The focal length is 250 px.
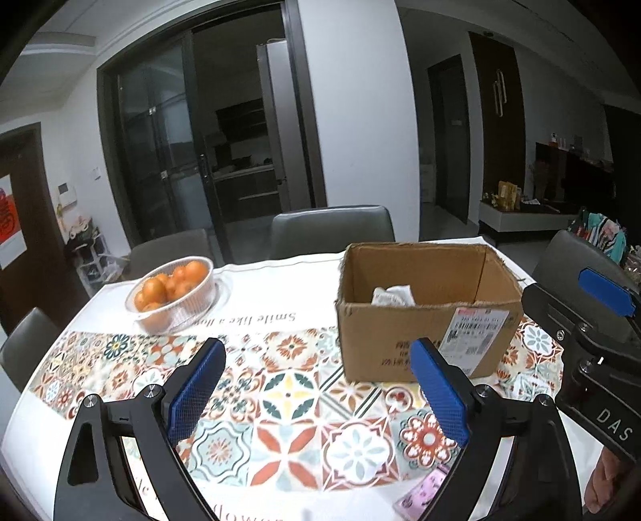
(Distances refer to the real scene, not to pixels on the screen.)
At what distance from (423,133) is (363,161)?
2490 mm

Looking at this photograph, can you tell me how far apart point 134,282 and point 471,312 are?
974 millimetres

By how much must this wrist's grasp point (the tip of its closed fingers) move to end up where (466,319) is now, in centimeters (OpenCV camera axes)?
(16.4, 1.7, 10.3)

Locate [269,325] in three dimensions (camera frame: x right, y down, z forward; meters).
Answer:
(-0.096, 0.104, 0.471)

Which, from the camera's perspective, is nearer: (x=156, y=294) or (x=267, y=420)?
(x=267, y=420)

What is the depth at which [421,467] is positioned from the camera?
0.203 meters

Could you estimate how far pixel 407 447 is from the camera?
232 millimetres

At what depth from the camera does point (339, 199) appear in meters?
1.432

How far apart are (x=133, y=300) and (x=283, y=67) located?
59.41 inches

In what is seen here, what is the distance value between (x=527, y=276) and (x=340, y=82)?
4.257 feet

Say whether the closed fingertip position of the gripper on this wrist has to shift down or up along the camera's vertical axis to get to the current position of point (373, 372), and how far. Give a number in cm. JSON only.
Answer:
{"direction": "down", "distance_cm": 10.1}

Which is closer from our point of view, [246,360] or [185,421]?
[185,421]

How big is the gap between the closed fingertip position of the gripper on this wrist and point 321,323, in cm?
33.2

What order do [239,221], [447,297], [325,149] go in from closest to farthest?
[447,297]
[325,149]
[239,221]

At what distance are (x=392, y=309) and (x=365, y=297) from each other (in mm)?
174

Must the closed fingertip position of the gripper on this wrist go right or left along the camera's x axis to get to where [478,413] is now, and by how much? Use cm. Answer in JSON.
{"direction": "right", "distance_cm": 5.1}

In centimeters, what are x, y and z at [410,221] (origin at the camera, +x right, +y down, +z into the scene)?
(60.3, -33.3, 150.2)

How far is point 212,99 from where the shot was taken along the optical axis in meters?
2.655

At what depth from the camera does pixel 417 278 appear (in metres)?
0.379

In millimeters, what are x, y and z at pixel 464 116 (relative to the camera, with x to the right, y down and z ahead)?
(1670, -1778, 2015)

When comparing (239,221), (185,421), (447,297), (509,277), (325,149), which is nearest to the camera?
(185,421)

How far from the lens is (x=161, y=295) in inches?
19.93

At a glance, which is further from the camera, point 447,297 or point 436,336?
point 447,297

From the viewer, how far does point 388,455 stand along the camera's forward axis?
9.01 inches

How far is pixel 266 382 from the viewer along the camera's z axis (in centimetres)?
35.2

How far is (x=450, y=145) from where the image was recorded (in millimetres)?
2549

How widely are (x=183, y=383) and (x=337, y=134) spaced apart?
1.428 m
